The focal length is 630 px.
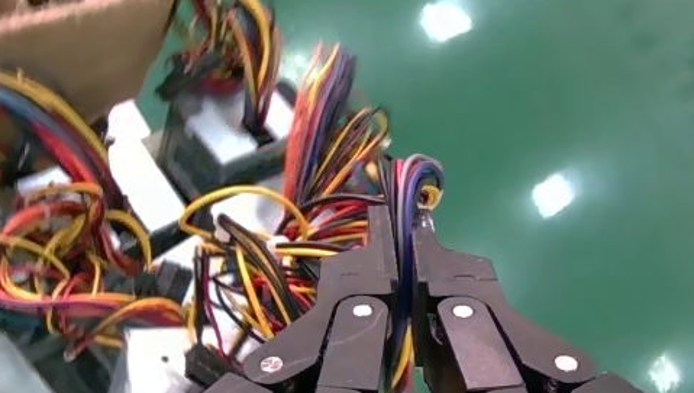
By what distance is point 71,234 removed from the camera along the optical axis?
13.48 inches

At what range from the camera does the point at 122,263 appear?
366 mm

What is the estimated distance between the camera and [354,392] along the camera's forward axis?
0.091m

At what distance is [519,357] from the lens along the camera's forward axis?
100 mm

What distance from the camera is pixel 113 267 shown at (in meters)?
0.363

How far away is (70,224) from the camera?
34.4 cm

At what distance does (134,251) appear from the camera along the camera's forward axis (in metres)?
0.380

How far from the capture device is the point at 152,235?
1.328 ft

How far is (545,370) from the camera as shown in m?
0.096
